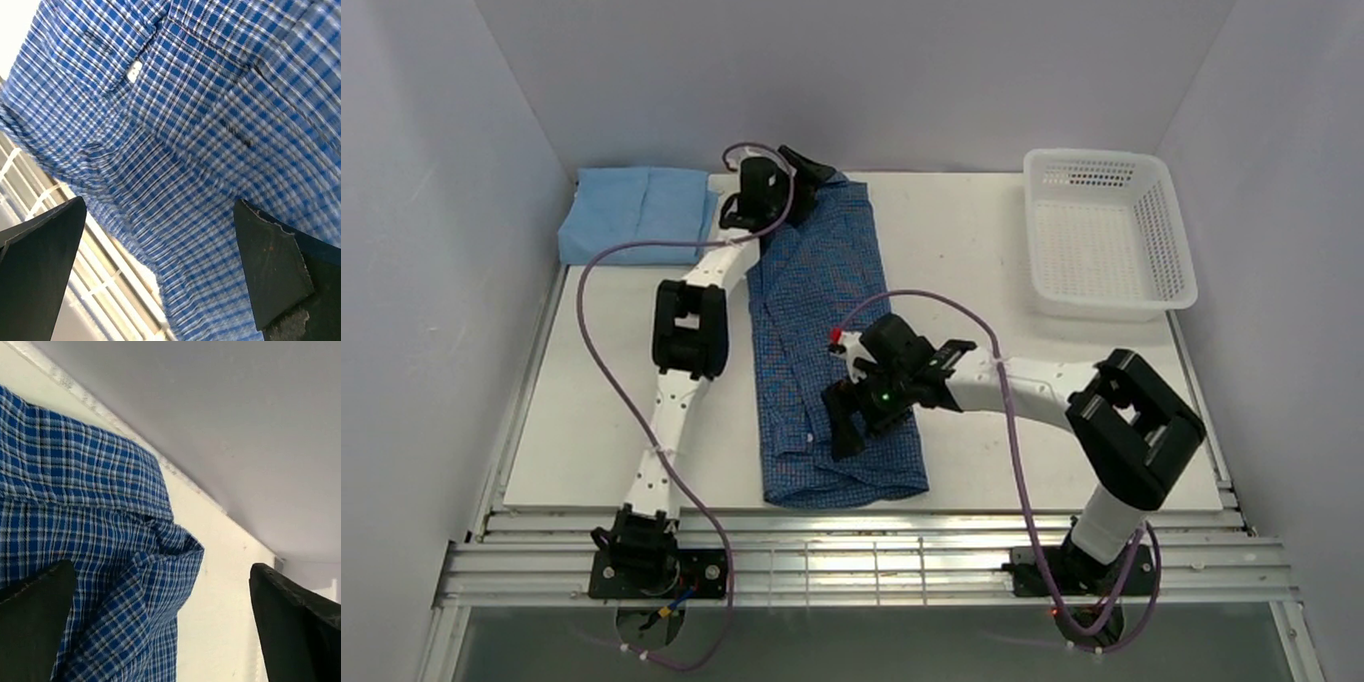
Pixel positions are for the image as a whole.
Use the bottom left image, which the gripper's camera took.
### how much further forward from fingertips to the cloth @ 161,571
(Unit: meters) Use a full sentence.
Projected onto the approach axis, the distance from the fingertips to the cloth @ 161,571 comes to 0.013 meters.

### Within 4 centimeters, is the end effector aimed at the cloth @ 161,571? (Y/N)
Y

